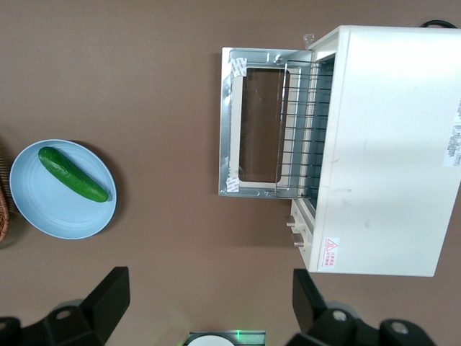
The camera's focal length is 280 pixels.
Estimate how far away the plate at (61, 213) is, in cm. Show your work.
Physical span ≈ 22.7 cm
Edges: (23, 149), (102, 228)
Apparent span = √((102 - 23)² + (228 - 149)²) = 112 px
Depth = focal length · physical span / apparent span = 280 · 22.7 / 112 = 56.8 cm
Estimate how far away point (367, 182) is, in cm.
39.5
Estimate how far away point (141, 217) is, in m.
0.634
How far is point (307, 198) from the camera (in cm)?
54.5
